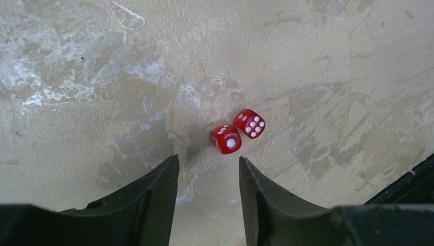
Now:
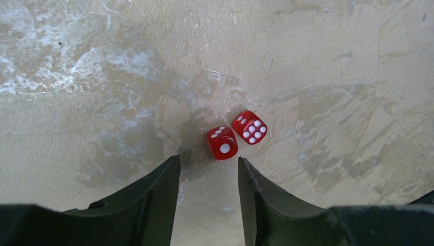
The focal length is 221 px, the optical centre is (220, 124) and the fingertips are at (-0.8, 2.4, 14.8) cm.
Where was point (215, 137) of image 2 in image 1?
[221, 134]
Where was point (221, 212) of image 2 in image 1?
[228, 205]
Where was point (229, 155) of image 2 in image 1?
[233, 149]
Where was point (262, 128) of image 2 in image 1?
[261, 123]
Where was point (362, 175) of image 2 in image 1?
[347, 162]
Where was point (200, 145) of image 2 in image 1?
[206, 143]
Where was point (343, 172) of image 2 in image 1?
[331, 161]
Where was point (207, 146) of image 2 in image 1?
[213, 144]
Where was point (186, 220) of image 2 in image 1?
[196, 215]
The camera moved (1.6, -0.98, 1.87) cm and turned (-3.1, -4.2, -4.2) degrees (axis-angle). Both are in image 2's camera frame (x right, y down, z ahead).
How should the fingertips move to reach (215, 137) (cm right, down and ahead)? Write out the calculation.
Match in image 1: (221, 134)
Lens distortion: small
Corrected for the turn = (221, 134) rotated by (3.1, 4.2, 4.2) degrees = (237, 123)
Shift in x = 237 - 215 = 22 px
Pixels from centre = 237 - 220 = 17 px
Depth = (focal length * move right - pixels from centre * move ahead) / shift = (221 * 1.6 - 17 * 1.87) / 22 = (353.6 - 31.79) / 22 = 321.81 / 22 = 14.6 cm
Right of the camera = (x - centre x) * depth / focal length = (215 - 220) * 14.6 / 221 = -0.3 cm
Down from the camera = (y - centre y) * depth / focal length = (137 - 124) * 14.6 / 221 = 0.9 cm
From the fingertips = (right, down, depth) - fingertips = (-0.3, 0.9, 14.6) - (-0.8, 2.4, 14.8) = (0.5, -1.5, -0.2) cm
Would the fingertips close on that exact spot? maybe
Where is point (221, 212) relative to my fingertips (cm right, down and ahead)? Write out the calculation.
Match in image 1: (228, 205)
Lens distortion: small
Corrected for the turn = (228, 205) rotated by (3.1, 4.2, 4.2) degrees = (239, 193)
Shift in y = 193 - 212 = -19 px
Pixels from centre = 193 - 124 = 69 px
Depth = (focal length * move down - pixels from centre * move ahead) / shift = (221 * (-0.98) - 69 * 1.87) / (-19) = (-216.58 - 129.03) / (-19) = -345.61 / (-19) = 18.2 cm
Right of the camera = (x - centre x) * depth / focal length = (221 - 220) * 18.2 / 221 = 0.1 cm
Down from the camera = (y - centre y) * depth / focal length = (212 - 124) * 18.2 / 221 = 7.2 cm
From the fingertips = (right, down, depth) - fingertips = (0.1, 7.2, 18.2) - (-0.8, 2.4, 14.8) = (0.9, 4.8, 3.4) cm
Would the fingertips close on that exact spot? no
